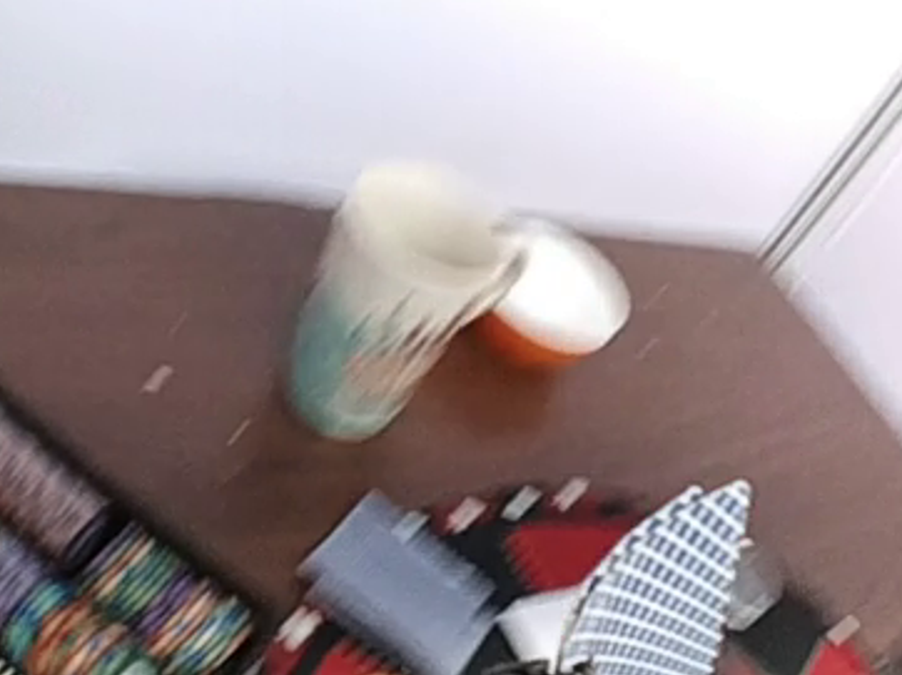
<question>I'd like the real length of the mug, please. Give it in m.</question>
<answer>0.161 metres.</answer>
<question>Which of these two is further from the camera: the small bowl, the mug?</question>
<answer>The small bowl.</answer>
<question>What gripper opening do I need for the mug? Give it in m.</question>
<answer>0.084 metres.</answer>
